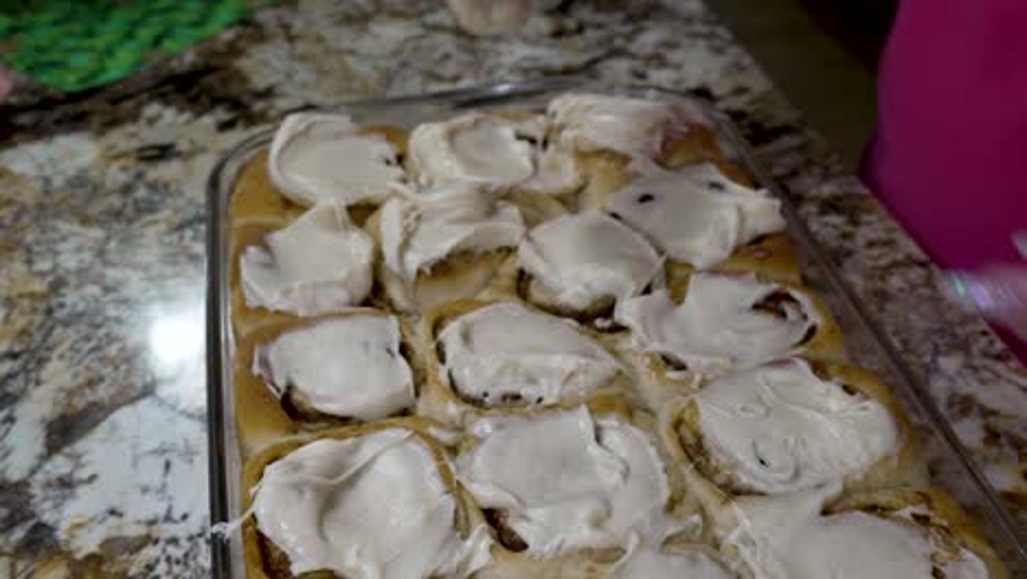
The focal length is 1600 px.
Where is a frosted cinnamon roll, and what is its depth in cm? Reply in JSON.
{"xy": [793, 433], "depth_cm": 50.9}
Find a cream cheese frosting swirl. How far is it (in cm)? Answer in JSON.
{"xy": [565, 479], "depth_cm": 49.5}
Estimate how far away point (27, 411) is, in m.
0.580
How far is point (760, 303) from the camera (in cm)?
56.0
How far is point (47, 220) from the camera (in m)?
0.668
